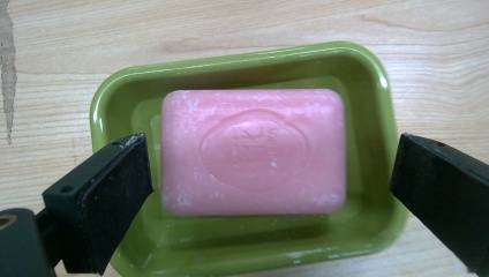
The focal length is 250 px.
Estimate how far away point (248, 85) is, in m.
0.127
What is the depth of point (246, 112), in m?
0.102
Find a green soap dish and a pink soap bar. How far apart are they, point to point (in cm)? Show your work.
Green soap dish: pixel (115, 98), depth ≈ 11.1 cm
Pink soap bar: pixel (254, 151), depth ≈ 10.0 cm
Gap in the image plane ≈ 6.5 cm
Depth gap = 11.1 − 10.0 = 1.1 cm
Straight-line distance = √(gap in the image plane² + depth gap²) = √(6.5² + 1.1²) = 6.6 cm
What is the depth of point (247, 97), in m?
0.103
